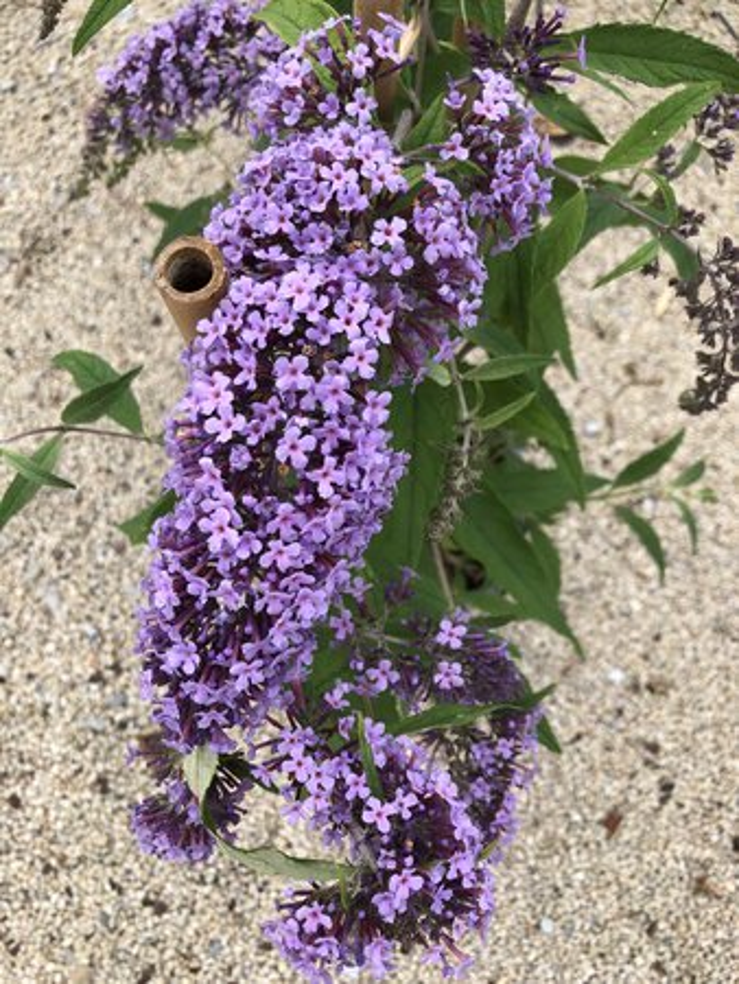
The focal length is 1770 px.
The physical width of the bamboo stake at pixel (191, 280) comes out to 20 mm.
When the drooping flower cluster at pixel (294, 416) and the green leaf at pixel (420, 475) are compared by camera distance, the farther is the green leaf.
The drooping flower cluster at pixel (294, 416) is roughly 61 mm across.
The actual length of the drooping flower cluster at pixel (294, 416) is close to 179 mm.
